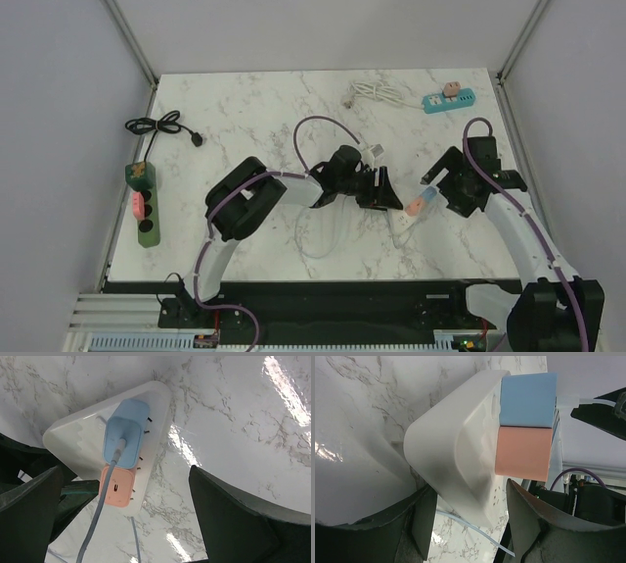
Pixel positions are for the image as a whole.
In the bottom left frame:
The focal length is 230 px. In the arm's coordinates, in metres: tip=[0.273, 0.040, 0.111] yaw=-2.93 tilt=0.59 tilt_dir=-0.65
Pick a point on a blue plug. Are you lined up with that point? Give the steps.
Blue plug: pixel (125, 436)
Going straight down, the gripper lands at: (139, 454)
Error right in the picture ≈ -0.011 m
Error up in the picture ≈ 0.014 m
Picture right, in the arm's axes = (cos(yaw), sin(yaw)) = (cos(-2.93), sin(-2.93)) = (-0.978, -0.210)
Picture up, in the arm's axes = (-sin(yaw), cos(yaw)) = (0.210, -0.978)
Move = error right × picture right + error up × picture up = -0.011 × (-0.978, -0.210) + 0.014 × (0.210, -0.978) = (0.014, -0.011) m
New position = tip + move = (0.273, 0.040) + (0.014, -0.011) = (0.287, 0.029) m
Length of the move = √(0.014² + (-0.011)²) = 0.018 m
Lined up (within 0.02 m)? 0.018 < 0.02, so yes
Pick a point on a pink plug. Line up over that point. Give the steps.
Pink plug: pixel (117, 486)
Going straight down, the gripper lands at: (139, 454)
Error right in the picture ≈ -0.020 m
Error up in the picture ≈ -0.034 m
Picture right, in the arm's axes = (cos(yaw), sin(yaw)) = (cos(-2.93), sin(-2.93)) = (-0.978, -0.210)
Picture up, in the arm's axes = (-sin(yaw), cos(yaw)) = (0.210, -0.978)
Move = error right × picture right + error up × picture up = -0.020 × (-0.978, -0.210) + (-0.034) × (0.210, -0.978) = (0.012, 0.037) m
New position = tip + move = (0.273, 0.040) + (0.012, 0.037) = (0.285, 0.077) m
Length of the move = √(0.012² + 0.037²) = 0.039 m
Lined up to begin with (within 0.02 m)? 0.039 ≥ 0.02, so no
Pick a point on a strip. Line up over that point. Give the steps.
Strip: pixel (153, 410)
Going straight down, the gripper lands at: (139, 454)
Error right in the picture ≈ -0.005 m (measured in the arm's xy plane; from this camera angle, the point appears right of the landing spot)
Error up in the picture ≈ 0.021 m
Picture right, in the arm's axes = (cos(yaw), sin(yaw)) = (cos(-2.93), sin(-2.93)) = (-0.978, -0.210)
Picture up, in the arm's axes = (-sin(yaw), cos(yaw)) = (0.210, -0.978)
Move = error right × picture right + error up × picture up = -0.005 × (-0.978, -0.210) + 0.021 × (0.210, -0.978) = (0.009, -0.019) m
New position = tip + move = (0.273, 0.040) + (0.009, -0.019) = (0.282, 0.021) m
Length of the move = √(0.009² + (-0.019)²) = 0.021 m
Lined up to begin with (within 0.02 m)? 0.021 ≥ 0.02, so no
